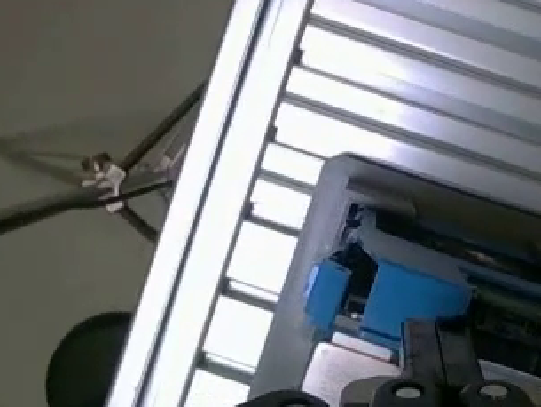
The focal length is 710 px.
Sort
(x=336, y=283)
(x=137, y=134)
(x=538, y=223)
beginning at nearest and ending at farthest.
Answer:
(x=336, y=283) < (x=538, y=223) < (x=137, y=134)

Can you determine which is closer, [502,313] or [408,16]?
[502,313]

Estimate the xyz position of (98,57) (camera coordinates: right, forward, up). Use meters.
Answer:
(-0.282, 1.200, 0.243)

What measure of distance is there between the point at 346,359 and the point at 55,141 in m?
0.99

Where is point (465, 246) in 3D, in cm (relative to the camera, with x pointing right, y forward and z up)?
(8.9, 31.4, -2.0)

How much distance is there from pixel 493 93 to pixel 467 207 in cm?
5.7

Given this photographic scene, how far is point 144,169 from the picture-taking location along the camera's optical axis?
1050 mm

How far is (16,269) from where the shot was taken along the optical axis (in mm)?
1265

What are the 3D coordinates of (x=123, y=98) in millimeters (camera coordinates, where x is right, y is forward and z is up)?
(-240, 1200, 175)

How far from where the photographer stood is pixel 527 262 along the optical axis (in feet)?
1.02

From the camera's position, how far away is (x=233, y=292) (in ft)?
1.20

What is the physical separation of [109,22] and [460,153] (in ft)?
3.17

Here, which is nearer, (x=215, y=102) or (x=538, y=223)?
(x=538, y=223)

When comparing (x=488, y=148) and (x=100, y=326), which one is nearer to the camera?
(x=488, y=148)

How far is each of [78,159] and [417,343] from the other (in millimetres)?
1134

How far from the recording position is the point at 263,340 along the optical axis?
362 millimetres

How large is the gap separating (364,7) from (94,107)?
93.8 cm

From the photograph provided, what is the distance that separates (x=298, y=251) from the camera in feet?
1.14

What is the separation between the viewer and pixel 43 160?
123.6cm

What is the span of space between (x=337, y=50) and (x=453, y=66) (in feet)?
0.19

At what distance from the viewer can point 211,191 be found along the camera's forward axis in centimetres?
35.9

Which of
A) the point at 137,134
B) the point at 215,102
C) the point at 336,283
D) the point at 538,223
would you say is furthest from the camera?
the point at 137,134

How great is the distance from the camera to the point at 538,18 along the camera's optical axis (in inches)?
12.63
